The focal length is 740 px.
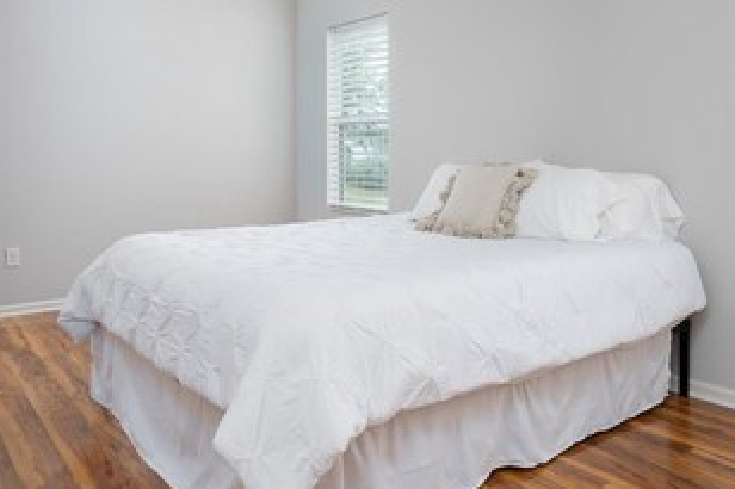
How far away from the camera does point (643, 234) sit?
3.17 meters

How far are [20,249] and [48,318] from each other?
51 centimetres

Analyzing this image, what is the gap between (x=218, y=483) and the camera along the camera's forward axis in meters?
2.46

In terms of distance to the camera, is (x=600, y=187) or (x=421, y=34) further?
(x=421, y=34)

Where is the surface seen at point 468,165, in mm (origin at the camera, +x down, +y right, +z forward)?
(-431, 559, 3971)

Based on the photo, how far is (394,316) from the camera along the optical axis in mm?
2245

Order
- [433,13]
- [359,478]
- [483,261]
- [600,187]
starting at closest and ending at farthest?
[359,478], [483,261], [600,187], [433,13]

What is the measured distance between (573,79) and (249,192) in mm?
3233

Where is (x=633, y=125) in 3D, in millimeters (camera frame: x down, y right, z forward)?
(-567, 1276, 3382)

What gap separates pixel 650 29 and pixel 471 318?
1784 mm

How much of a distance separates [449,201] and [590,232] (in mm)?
771

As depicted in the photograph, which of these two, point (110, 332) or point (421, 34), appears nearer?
point (110, 332)

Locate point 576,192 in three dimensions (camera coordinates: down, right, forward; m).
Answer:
(-0.24, 0.95, 3.28)

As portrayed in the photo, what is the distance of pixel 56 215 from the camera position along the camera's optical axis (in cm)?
542

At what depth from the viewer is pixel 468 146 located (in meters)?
4.45

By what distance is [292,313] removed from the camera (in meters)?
2.12

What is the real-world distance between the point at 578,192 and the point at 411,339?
1406 millimetres

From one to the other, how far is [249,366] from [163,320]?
0.66 meters

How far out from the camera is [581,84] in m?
3.64

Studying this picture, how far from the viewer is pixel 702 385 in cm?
322

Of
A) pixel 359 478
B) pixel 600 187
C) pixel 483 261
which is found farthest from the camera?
pixel 600 187

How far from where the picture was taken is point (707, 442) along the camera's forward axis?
9.11 feet

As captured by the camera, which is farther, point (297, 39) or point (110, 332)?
point (297, 39)
